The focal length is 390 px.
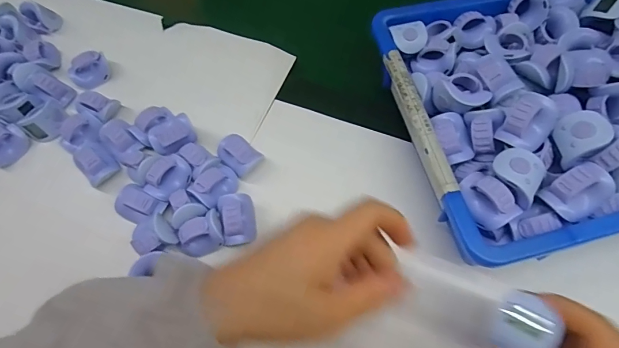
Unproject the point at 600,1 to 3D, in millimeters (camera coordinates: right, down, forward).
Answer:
(264, -157, 354)

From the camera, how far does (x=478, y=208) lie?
0.933 ft

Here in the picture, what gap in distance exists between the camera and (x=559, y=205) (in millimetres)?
269

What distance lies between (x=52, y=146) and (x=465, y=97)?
396mm

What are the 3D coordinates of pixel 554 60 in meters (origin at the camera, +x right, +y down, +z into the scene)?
(0.192, -0.090, 0.307)

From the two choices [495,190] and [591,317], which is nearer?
[591,317]

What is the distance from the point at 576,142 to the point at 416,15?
0.598ft

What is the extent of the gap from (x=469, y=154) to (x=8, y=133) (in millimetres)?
415

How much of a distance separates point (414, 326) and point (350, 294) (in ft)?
0.397

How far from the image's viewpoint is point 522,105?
0.280 meters

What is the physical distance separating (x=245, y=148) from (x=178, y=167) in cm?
6.1

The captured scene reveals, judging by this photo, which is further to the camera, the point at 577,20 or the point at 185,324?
the point at 577,20

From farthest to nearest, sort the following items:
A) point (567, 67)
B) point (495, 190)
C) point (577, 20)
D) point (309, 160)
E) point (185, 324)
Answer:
1. point (309, 160)
2. point (577, 20)
3. point (567, 67)
4. point (495, 190)
5. point (185, 324)

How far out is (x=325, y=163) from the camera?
0.499 m

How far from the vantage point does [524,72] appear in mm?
322

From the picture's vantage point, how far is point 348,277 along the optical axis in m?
0.229

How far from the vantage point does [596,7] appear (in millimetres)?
355

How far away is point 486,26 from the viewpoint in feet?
1.217

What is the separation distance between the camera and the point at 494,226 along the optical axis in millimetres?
276

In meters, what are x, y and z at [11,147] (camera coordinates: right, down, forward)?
(-0.285, -0.026, 0.366)

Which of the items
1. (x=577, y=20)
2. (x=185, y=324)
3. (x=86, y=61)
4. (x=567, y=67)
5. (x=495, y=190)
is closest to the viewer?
(x=185, y=324)

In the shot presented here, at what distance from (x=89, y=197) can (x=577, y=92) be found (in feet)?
1.639

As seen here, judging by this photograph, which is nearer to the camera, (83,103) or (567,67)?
(567,67)
